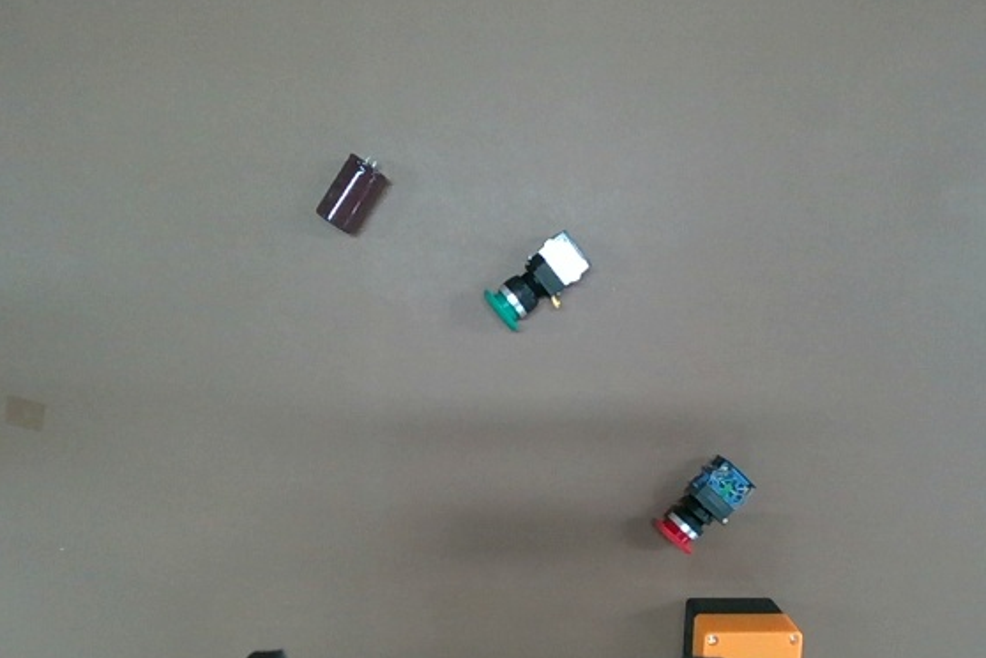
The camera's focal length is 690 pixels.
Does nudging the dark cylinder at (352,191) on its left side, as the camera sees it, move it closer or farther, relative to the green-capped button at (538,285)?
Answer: closer
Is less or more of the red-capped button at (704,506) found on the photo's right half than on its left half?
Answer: more
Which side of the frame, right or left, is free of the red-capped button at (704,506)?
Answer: left
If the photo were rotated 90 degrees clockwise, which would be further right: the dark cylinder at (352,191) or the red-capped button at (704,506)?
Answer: the dark cylinder
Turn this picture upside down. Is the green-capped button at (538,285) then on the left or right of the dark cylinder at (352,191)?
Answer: left
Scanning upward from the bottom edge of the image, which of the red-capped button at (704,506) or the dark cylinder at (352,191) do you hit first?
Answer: the red-capped button
